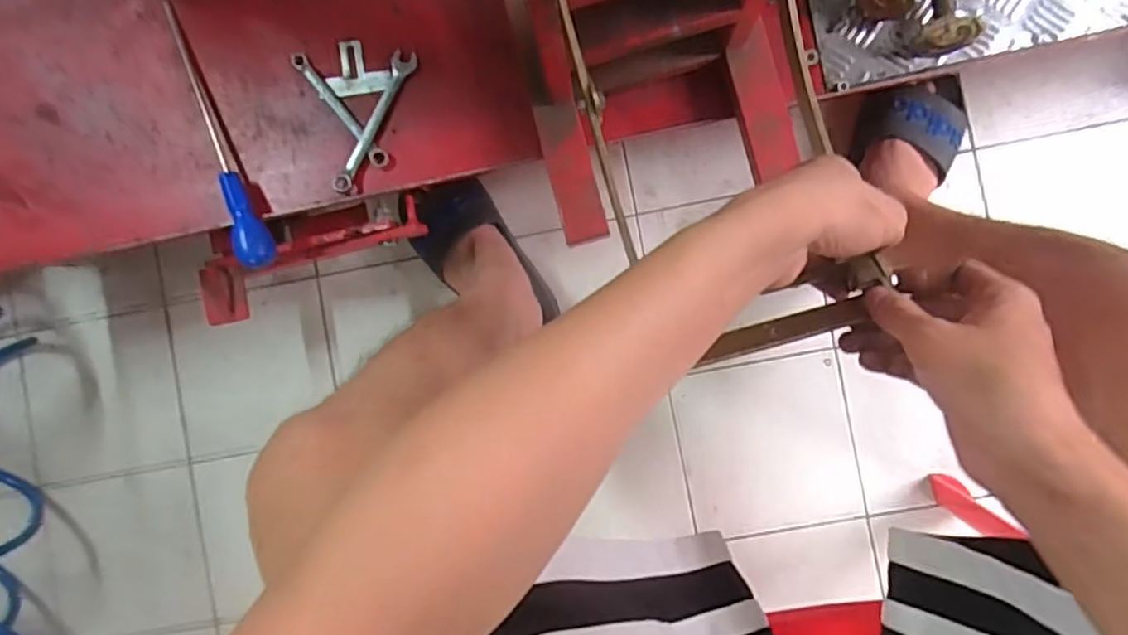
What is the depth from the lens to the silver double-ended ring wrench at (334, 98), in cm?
62.5
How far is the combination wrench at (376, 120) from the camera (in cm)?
62.0
